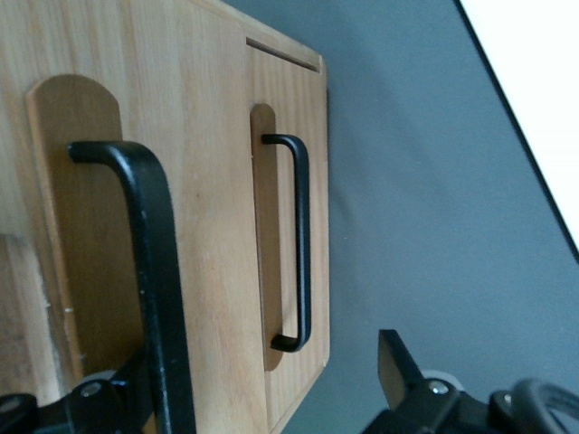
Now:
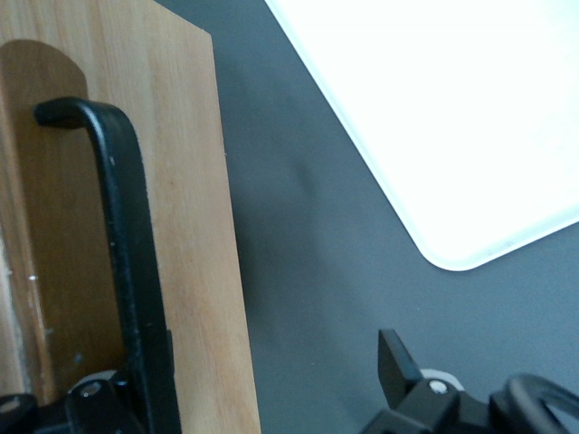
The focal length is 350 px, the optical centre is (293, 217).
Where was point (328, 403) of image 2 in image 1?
hidden
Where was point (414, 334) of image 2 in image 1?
[550, 355]
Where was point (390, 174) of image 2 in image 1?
[561, 175]
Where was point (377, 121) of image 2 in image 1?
[558, 109]
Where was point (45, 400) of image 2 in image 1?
on the gripper
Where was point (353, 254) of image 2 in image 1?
[489, 259]
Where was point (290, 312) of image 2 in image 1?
[397, 309]
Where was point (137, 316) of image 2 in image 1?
on the gripper
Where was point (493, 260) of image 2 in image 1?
out of view
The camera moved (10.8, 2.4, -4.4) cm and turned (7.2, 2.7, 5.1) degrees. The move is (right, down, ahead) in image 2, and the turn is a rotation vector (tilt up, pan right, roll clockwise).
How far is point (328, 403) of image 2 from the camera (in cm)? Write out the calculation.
Same point in image 1: hidden, so can't triangulate
Estimated depth ≈ 40.4 cm
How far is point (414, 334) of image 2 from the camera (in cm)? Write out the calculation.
Same point in image 1: (550, 355)
Lens distortion: small
Corrected for the turn = (550, 355) rotated by (-7.2, -2.7, -5.1) degrees = (552, 379)
Shift in x = 552 - 414 = 138 px
Pixels from centre = 552 - 293 = 259 px
Depth = (focal length × move right - pixels from centre × move ahead) / shift = (350 × 10.8 - 259 × (-4.4)) / 138 = (3780 - (-1139.6)) / 138 = 4919.6 / 138 = 35.6 cm
